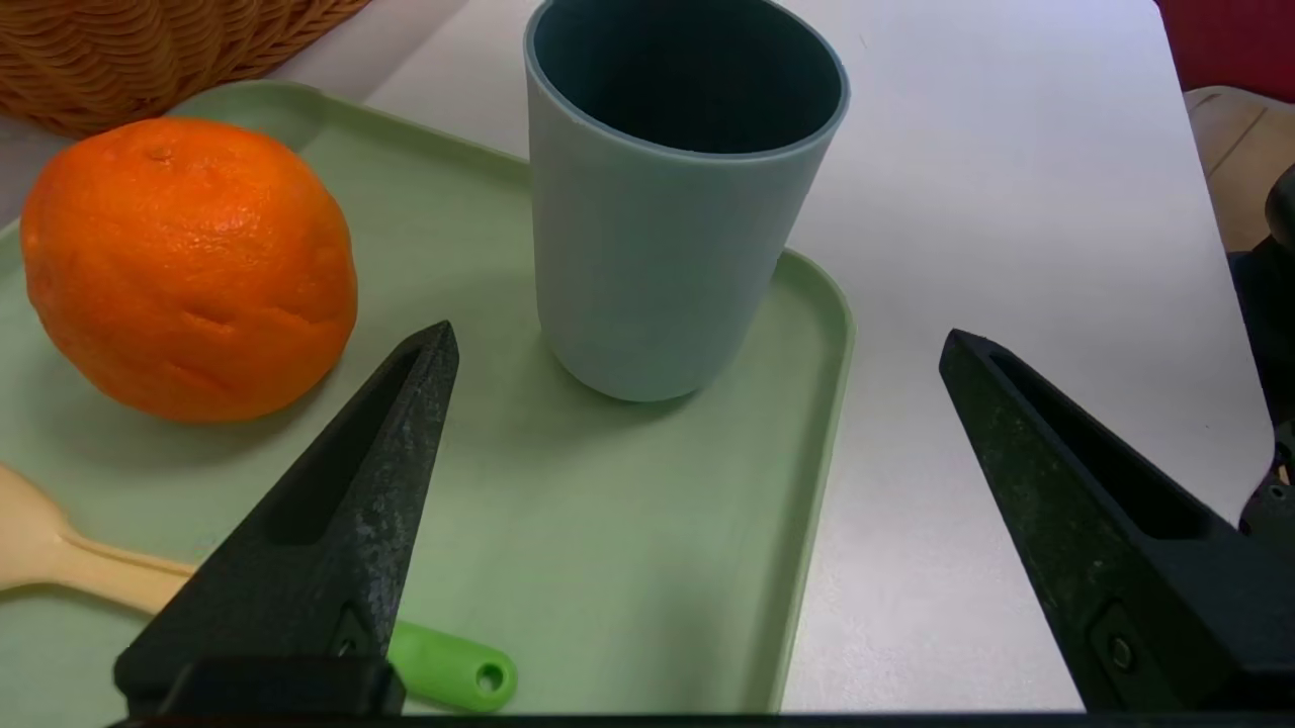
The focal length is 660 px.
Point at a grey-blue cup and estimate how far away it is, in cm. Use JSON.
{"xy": [667, 223], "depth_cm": 14.0}
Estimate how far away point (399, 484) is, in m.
0.09
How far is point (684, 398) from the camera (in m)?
0.22
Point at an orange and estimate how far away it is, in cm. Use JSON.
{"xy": [191, 268], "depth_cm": 14.2}
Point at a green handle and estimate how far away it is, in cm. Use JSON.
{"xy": [451, 669], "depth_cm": 15.6}
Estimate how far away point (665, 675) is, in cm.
16.9
